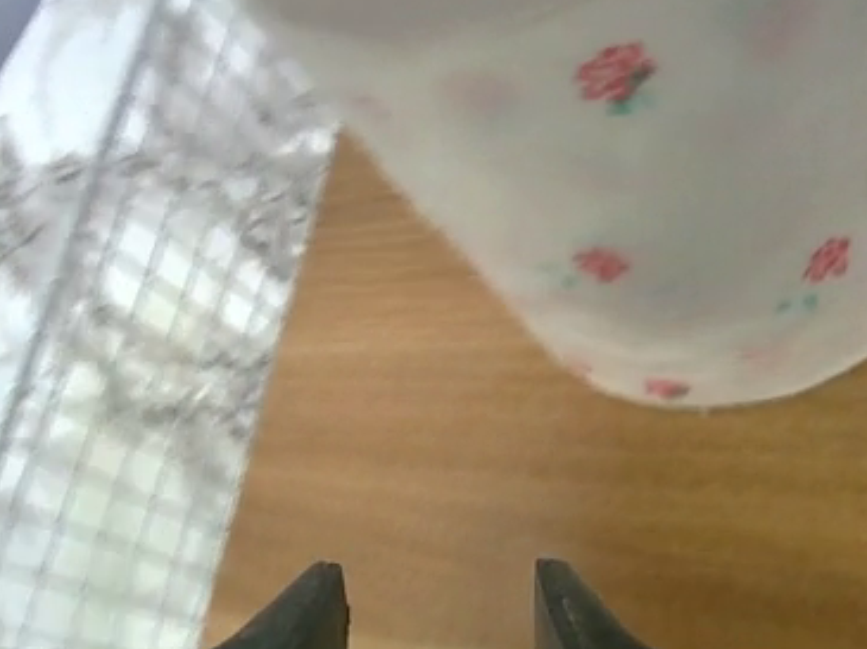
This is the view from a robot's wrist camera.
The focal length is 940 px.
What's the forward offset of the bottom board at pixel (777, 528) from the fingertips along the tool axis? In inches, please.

1.1 in

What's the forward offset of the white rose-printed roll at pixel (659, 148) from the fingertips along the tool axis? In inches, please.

1.2 in

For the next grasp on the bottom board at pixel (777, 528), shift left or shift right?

right

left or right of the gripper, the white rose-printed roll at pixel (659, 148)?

right

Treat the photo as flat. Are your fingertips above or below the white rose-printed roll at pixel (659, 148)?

below

